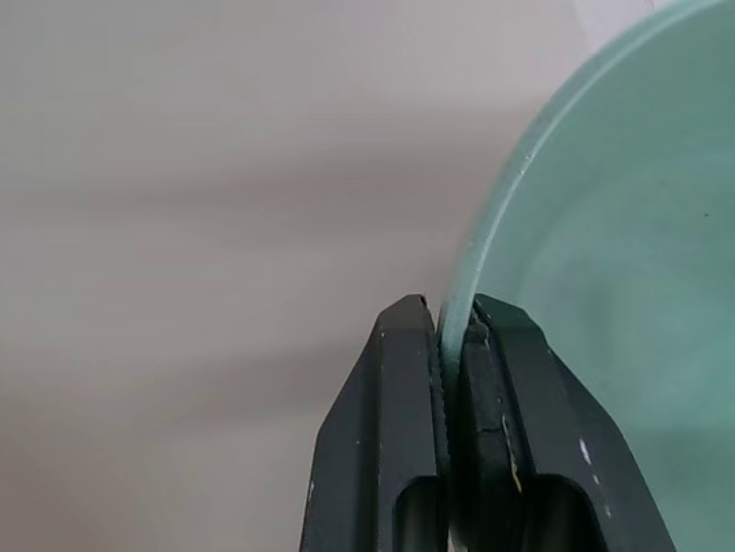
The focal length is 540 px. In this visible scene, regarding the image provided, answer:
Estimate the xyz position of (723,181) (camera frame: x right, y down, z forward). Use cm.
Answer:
(8.0, -2.1, 11.7)

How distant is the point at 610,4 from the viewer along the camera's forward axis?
18.1 cm

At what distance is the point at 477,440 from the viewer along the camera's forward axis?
0.06 metres

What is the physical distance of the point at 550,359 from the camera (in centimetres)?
7.0

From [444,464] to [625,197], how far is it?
0.08 m

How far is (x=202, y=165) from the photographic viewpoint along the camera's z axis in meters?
0.14

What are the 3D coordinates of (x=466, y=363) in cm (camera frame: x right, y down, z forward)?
(1.3, 1.2, 7.2)

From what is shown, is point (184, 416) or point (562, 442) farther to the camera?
point (184, 416)

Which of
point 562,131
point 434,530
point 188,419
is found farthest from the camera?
point 188,419

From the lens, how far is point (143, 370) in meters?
0.12

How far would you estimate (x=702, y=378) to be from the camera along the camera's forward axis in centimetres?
12.5

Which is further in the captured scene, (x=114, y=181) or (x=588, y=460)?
(x=114, y=181)

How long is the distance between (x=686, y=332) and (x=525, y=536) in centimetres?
8.5

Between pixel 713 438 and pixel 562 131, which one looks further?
pixel 713 438

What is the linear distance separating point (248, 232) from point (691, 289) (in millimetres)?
106

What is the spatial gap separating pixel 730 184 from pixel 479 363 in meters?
0.09

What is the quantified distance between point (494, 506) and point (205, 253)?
0.306 ft

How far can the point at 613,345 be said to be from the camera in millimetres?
121

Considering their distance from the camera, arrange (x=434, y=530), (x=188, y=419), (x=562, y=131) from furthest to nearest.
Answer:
1. (x=188, y=419)
2. (x=562, y=131)
3. (x=434, y=530)

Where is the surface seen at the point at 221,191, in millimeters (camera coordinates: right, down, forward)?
(-36, -21, 136)

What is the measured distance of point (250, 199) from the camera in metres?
0.14

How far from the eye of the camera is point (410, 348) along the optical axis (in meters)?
0.07

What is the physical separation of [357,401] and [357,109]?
0.10 m
